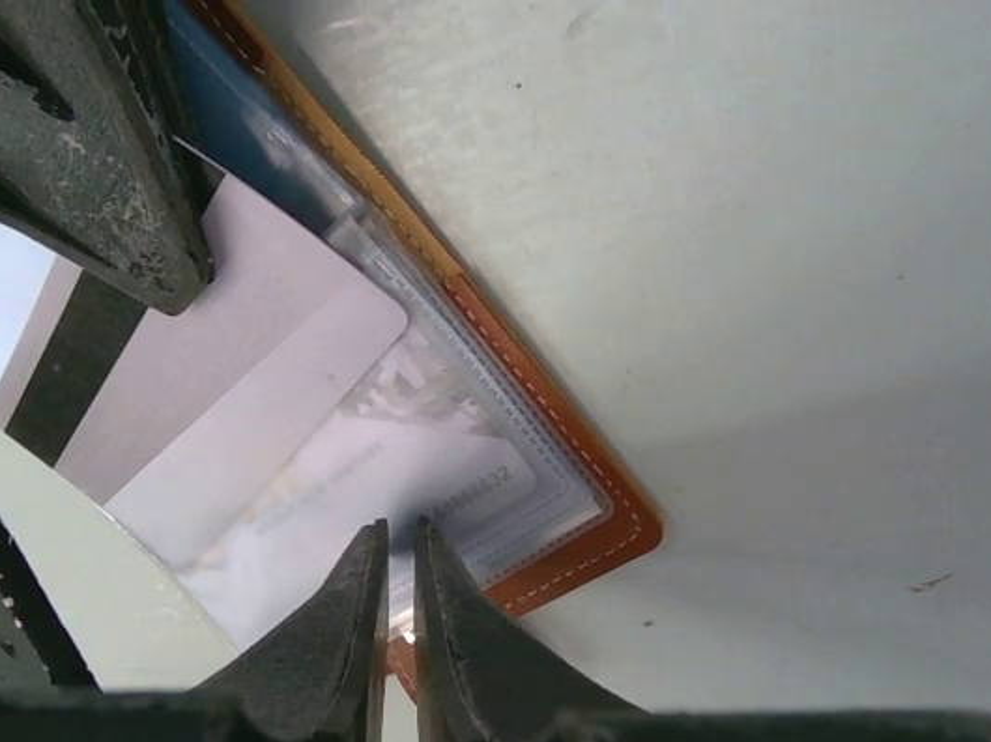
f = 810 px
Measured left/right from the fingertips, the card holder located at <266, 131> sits 2.0 centimetres to the left.
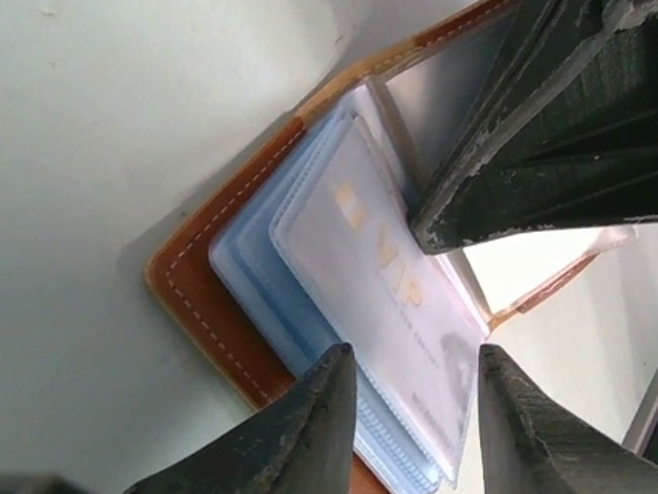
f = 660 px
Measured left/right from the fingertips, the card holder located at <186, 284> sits 4.4 centimetres to the left.
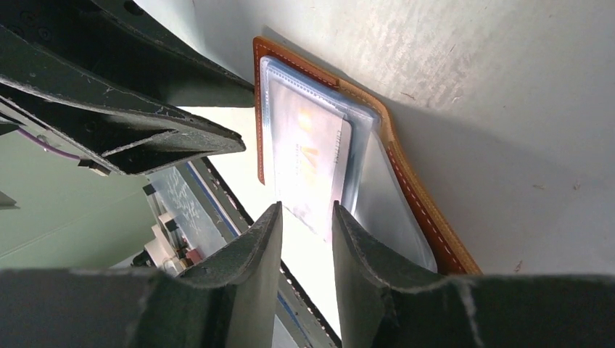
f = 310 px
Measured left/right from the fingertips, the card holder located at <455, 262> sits 5.6 centimetres to the right.
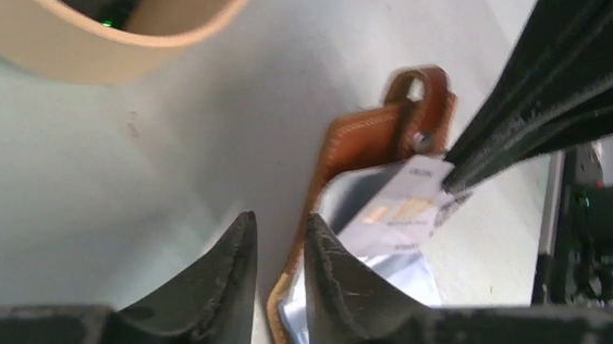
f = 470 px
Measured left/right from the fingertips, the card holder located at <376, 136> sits 3.3 centimetres to the right.
